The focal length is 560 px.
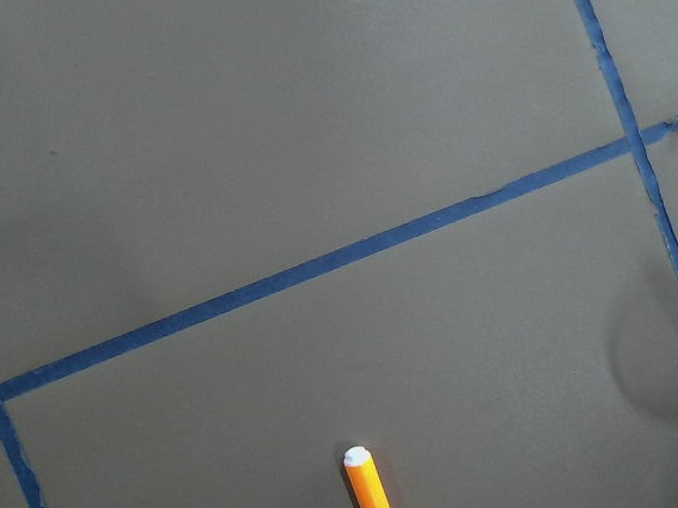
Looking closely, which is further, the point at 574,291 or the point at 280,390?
the point at 574,291

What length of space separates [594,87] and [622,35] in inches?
1.51

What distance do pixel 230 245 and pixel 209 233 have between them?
0.01 meters

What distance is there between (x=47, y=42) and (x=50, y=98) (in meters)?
0.03

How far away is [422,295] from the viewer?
328 millimetres

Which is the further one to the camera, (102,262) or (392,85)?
(392,85)

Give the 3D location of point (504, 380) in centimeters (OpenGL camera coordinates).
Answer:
(9.9, -7.6, -33.4)

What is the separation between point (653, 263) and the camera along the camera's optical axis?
13.64 inches

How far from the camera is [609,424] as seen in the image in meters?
0.34

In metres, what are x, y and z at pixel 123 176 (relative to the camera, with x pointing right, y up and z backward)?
(-0.119, 0.043, -0.306)

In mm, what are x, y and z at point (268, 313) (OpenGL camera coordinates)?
(-40, -34, -316)

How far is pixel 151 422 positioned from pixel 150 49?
0.21m

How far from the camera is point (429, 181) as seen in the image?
0.33 meters

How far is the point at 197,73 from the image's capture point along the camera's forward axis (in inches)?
12.27

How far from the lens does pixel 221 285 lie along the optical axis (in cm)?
31.3

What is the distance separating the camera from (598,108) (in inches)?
13.47

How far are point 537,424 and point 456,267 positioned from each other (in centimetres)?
10.8

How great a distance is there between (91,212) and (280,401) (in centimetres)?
14.8

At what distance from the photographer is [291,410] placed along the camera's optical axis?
0.32 metres

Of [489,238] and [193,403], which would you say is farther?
[489,238]

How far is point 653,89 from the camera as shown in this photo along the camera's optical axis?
1.139ft
